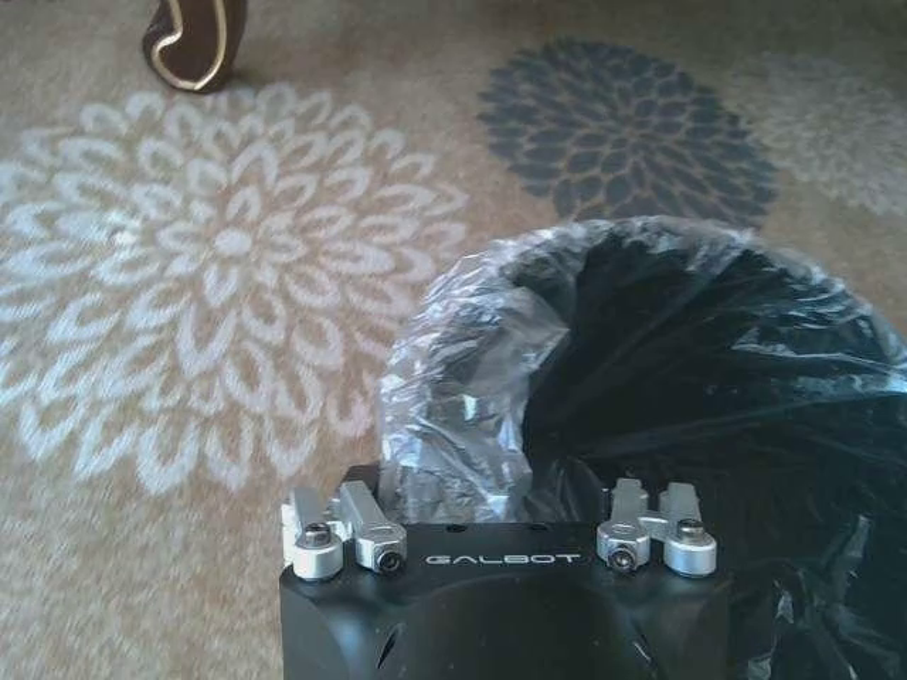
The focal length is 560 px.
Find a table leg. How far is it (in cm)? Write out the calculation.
Location: (190, 41)
Endpoints: (142, 47), (238, 47)
Span in the image = 238 - 142 = 96 px
Real span ≈ 9.2 cm
Depth = focal length · real span / span in the image = 560 · 9.2 / 96 = 53.7 cm
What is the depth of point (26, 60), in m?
0.554
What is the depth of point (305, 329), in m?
0.464
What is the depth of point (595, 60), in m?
0.745
